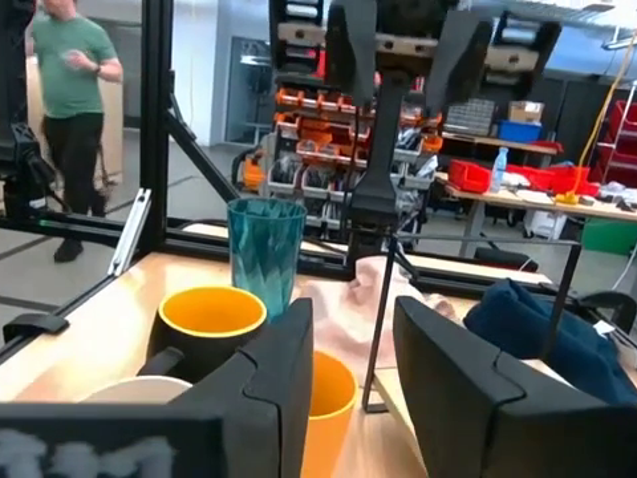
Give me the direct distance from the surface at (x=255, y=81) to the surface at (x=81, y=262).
Best guess: 334.7cm.
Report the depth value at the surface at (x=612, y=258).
It's about 384.9cm away.
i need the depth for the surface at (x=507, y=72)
The surface at (x=507, y=72) sits about 28.8cm away.
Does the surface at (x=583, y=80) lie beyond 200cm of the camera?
Yes
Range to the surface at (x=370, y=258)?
Estimated at 67.2cm.
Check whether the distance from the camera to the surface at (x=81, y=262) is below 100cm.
No
